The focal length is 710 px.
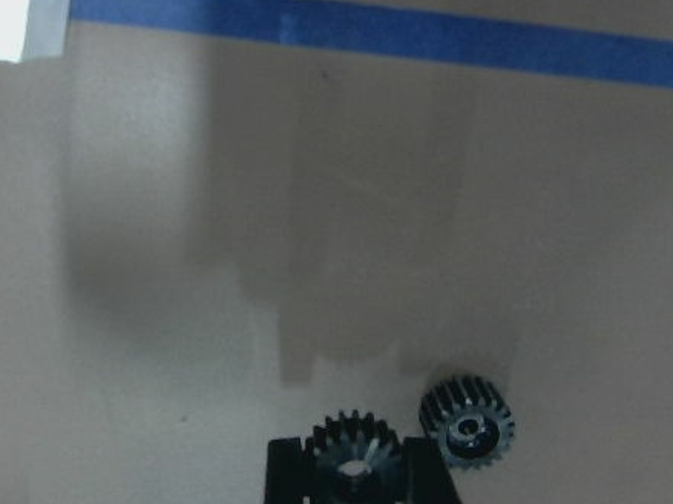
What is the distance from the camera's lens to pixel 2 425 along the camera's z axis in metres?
0.175

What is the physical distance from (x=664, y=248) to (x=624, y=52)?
5.0 centimetres

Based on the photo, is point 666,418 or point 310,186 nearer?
point 310,186

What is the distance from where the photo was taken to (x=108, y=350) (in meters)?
0.170

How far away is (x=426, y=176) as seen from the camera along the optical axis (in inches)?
6.41

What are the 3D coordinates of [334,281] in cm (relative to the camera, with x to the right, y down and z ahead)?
(0.0, 0.7, 17.0)

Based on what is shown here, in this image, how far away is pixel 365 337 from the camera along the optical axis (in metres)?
0.177

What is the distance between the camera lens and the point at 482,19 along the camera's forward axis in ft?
0.495

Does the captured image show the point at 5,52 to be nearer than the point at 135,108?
Yes

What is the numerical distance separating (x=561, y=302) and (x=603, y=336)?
0.051 feet

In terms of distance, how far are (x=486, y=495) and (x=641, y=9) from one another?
129 millimetres

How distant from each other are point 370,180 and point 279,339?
0.148 ft

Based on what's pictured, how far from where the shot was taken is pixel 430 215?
16.6cm

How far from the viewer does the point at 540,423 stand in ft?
0.631

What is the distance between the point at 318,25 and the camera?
14.7 centimetres

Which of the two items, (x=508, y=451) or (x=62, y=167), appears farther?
(x=508, y=451)

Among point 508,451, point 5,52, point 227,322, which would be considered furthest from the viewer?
point 508,451

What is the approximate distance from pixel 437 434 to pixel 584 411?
0.143ft

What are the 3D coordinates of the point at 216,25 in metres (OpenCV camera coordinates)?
(-0.025, -0.047, 0.145)

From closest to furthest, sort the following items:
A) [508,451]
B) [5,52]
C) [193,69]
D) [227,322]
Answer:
1. [5,52]
2. [193,69]
3. [227,322]
4. [508,451]

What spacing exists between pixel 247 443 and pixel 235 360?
0.081 feet

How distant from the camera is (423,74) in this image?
6.05 inches

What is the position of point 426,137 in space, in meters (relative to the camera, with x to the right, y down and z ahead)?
(0.020, -0.026, 0.159)
